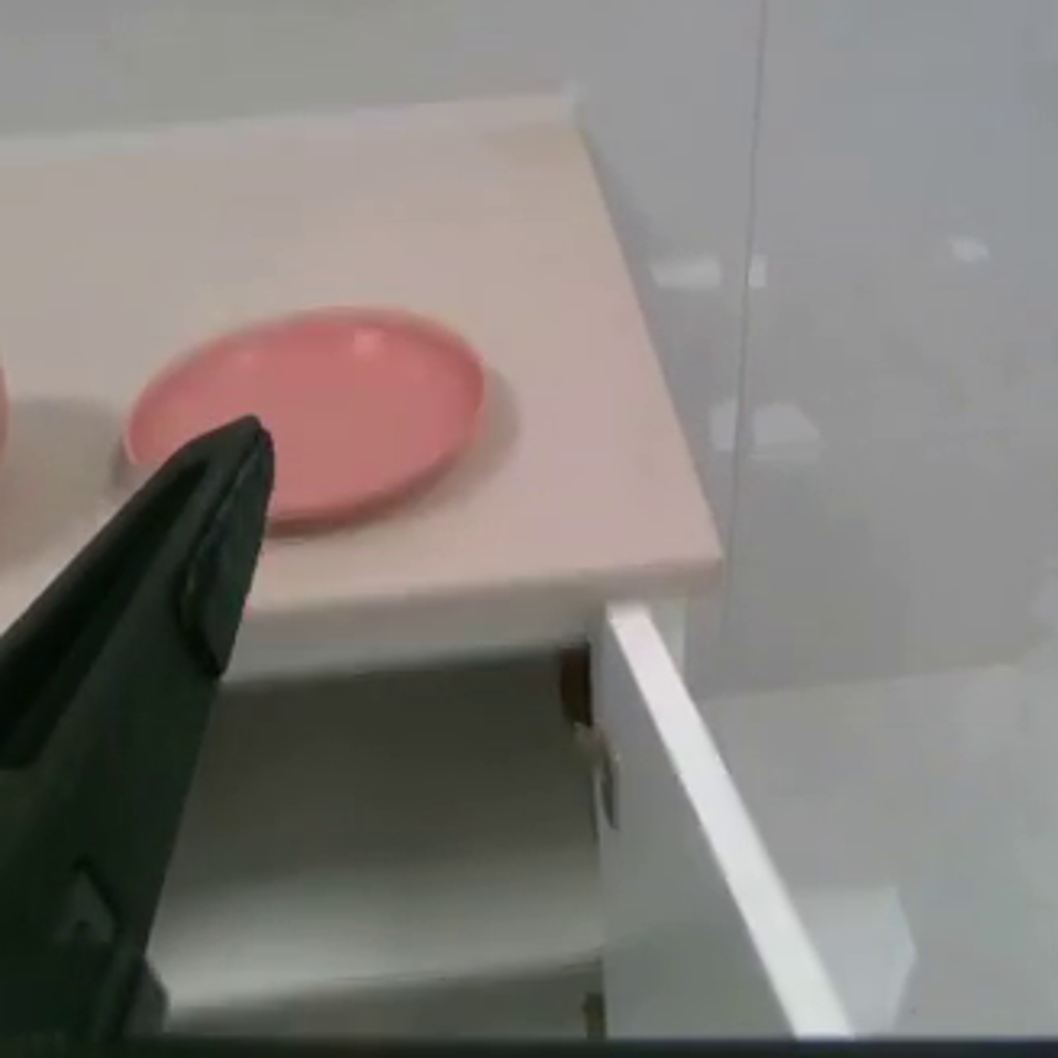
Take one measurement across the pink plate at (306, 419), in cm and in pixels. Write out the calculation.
Physical span ≈ 15.8 cm
Edges: (130, 419), (475, 419)
Span in pixels = 475 − 130 = 345 px
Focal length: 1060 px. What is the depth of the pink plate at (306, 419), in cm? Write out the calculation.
Distance = focal length × physical span / span in pixels = 1060 × 15.8 / 345 = 48.5 cm
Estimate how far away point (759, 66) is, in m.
0.891
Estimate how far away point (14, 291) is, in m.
0.585
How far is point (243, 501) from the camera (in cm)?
10.9
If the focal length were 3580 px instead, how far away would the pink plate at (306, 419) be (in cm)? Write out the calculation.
Distance = focal length × physical span / span in pixels = 3580 × 15.8 / 345 = 164.0 cm
